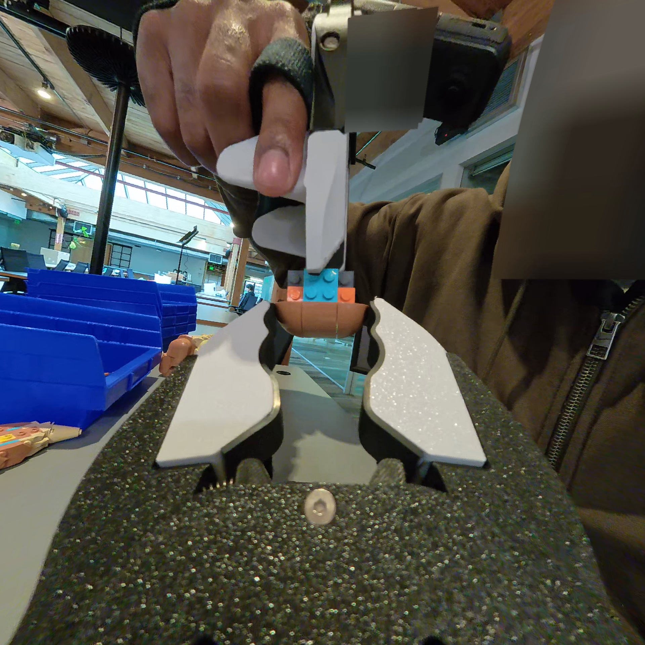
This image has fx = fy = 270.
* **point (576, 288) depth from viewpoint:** 211 millimetres
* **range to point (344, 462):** 311 millimetres
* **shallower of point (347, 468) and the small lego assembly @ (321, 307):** the small lego assembly @ (321, 307)
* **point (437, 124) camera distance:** 2649 millimetres
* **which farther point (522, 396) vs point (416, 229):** point (416, 229)
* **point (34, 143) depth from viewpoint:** 4430 millimetres
